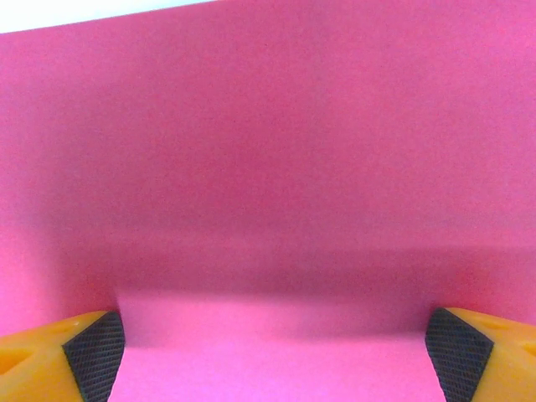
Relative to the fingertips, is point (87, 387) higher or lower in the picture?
lower
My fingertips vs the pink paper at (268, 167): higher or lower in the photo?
lower
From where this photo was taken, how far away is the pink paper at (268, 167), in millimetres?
approx. 82 millimetres
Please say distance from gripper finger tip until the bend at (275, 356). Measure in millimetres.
approx. 11 millimetres
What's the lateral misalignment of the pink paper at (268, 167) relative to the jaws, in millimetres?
2 millimetres to the left
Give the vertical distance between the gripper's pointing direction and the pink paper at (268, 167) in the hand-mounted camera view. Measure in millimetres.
44 millimetres up
